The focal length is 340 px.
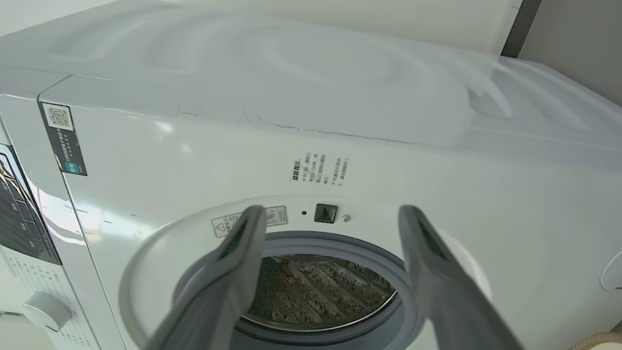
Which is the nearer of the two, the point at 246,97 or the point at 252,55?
the point at 246,97

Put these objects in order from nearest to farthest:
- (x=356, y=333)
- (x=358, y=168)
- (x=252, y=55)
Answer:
(x=358, y=168) < (x=252, y=55) < (x=356, y=333)

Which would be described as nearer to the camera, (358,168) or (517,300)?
(358,168)

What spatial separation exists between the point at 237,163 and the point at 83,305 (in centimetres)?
31.2

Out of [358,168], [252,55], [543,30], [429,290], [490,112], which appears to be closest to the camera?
[429,290]

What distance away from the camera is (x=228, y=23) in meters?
0.578

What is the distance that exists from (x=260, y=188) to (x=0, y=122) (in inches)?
8.70

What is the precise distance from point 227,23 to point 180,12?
0.094 metres

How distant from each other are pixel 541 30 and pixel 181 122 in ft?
2.758

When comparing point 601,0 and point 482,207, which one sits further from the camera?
point 601,0

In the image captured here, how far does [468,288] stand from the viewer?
7.5 centimetres

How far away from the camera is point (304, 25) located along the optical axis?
68.1 cm

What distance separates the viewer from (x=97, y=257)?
371 millimetres

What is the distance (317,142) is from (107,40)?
0.954 feet

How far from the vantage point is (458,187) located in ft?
1.016

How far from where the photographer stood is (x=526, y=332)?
1.448 feet

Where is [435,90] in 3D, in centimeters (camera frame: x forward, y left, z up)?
(43.6, -16.1, 10.9)

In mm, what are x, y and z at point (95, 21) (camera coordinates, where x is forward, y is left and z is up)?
(464, 285, 203)

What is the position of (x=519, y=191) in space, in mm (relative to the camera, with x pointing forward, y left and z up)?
(312, -200, -15)

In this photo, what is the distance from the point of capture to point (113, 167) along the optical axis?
304 millimetres

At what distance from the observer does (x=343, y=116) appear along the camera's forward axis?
0.318 metres

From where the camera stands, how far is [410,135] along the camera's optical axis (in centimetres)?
30.1

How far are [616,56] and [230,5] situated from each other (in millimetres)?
759
